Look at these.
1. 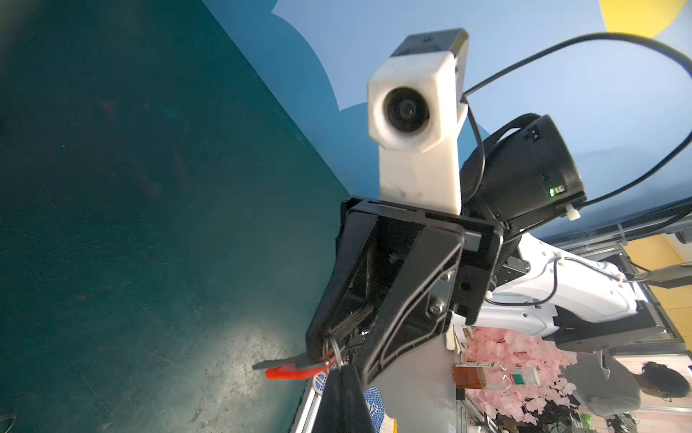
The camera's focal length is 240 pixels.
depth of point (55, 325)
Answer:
8.5 inches
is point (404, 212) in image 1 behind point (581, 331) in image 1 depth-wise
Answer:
no
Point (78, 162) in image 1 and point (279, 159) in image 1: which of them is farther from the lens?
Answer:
point (279, 159) in image 1
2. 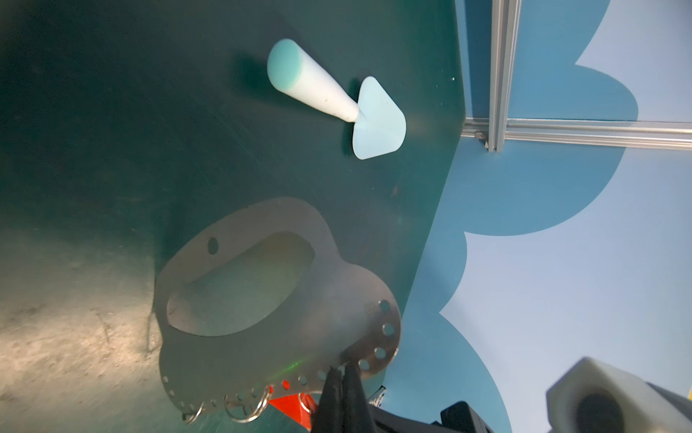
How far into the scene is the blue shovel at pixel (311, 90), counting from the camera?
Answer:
6.1 inches
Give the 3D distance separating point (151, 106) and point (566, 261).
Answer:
28.3 inches
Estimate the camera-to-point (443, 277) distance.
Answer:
24.3 inches
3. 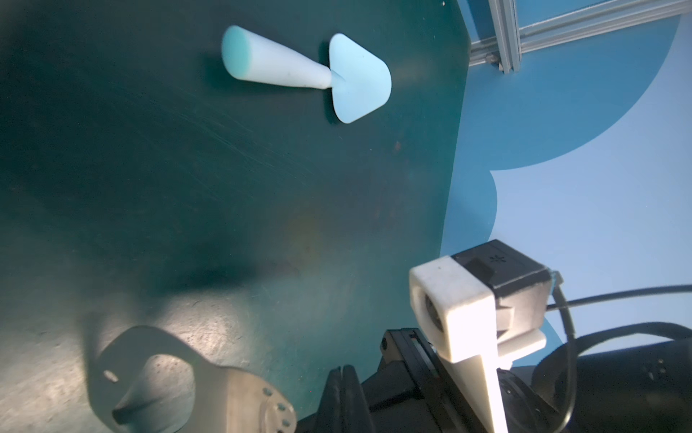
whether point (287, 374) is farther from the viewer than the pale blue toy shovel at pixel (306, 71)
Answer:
yes
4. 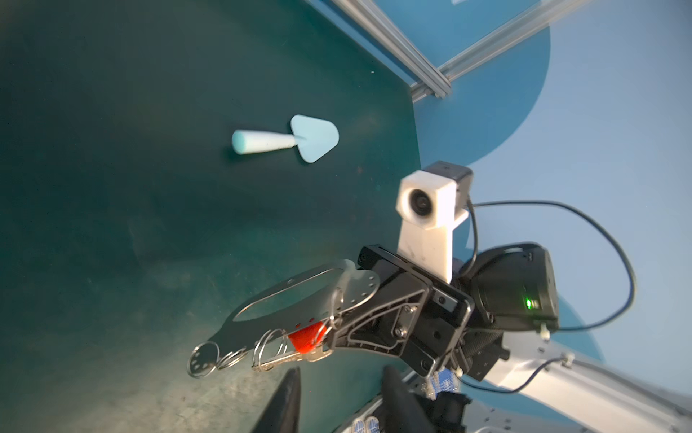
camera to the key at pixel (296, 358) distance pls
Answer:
6.1 inches
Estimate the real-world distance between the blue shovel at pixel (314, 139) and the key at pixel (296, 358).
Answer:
13.6 inches
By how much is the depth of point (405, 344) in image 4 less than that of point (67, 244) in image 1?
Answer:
1.7 inches
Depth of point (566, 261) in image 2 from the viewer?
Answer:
20.7 inches
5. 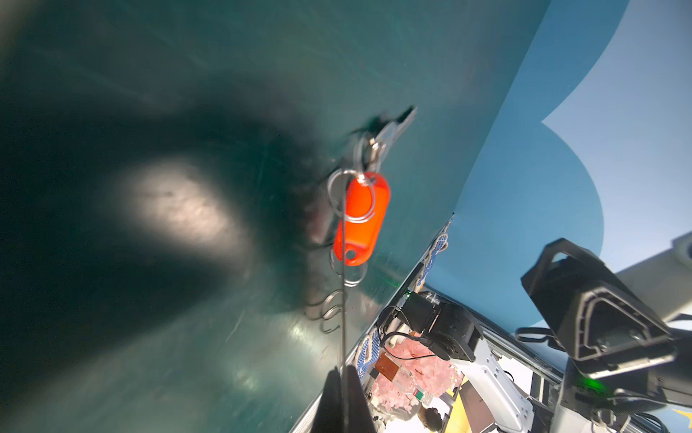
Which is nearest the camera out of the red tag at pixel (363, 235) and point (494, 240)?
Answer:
the red tag at pixel (363, 235)
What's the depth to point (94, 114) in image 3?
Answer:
4.9 inches
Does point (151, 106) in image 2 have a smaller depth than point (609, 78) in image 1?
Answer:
yes
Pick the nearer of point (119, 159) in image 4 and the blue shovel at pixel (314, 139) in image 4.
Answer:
point (119, 159) in image 4
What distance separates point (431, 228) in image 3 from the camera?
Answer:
20.9 inches
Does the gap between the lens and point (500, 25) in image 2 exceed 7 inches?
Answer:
yes
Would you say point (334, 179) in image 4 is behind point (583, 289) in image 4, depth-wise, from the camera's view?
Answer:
no
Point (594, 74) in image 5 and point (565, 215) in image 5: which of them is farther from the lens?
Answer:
point (565, 215) in image 5
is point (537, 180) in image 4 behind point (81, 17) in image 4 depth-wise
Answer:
yes
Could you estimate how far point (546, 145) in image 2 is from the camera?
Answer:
22.2 inches
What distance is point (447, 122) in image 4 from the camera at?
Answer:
27.1 inches
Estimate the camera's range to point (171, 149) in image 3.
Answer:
6.0 inches
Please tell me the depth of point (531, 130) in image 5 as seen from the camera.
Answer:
18.3 inches
